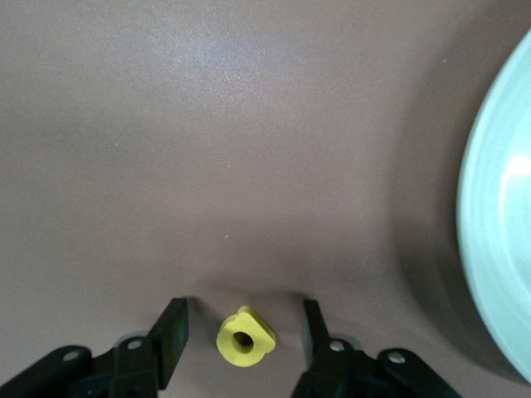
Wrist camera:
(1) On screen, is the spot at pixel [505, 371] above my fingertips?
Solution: No.
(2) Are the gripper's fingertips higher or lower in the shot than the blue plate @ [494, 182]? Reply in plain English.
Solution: The gripper's fingertips are lower in the shot.
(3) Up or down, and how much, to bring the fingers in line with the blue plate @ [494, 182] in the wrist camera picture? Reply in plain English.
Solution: 0.071 metres up in the wrist view.
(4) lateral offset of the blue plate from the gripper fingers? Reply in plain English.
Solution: Roughly 0.101 metres to the right for the blue plate.
